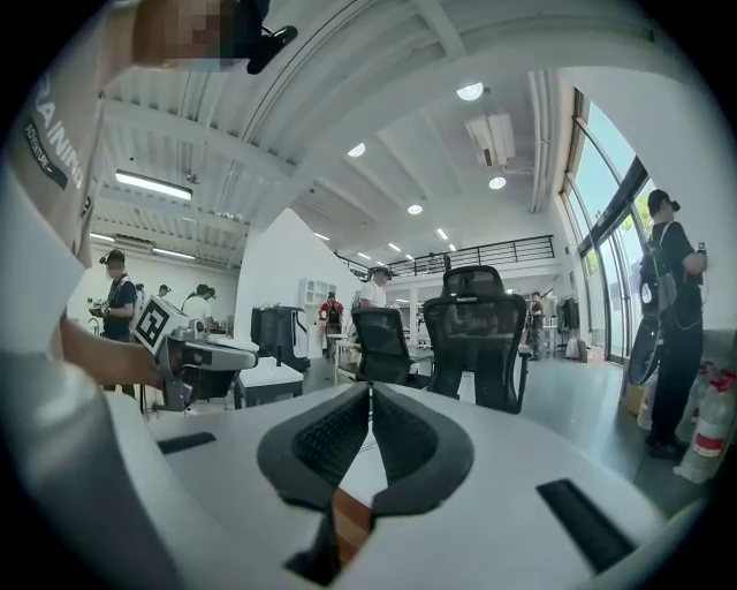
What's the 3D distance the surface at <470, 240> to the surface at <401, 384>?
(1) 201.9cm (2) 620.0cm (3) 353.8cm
(2) 620.0cm
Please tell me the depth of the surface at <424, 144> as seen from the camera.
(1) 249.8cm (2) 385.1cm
(2) 385.1cm
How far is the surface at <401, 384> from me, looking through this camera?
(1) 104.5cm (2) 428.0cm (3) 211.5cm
(1) 104.5cm
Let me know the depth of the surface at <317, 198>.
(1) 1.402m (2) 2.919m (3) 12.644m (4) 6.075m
(4) 6.075m
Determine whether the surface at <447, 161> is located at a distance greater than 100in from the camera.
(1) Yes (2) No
(1) Yes
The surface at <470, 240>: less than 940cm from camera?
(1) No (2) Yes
(2) Yes
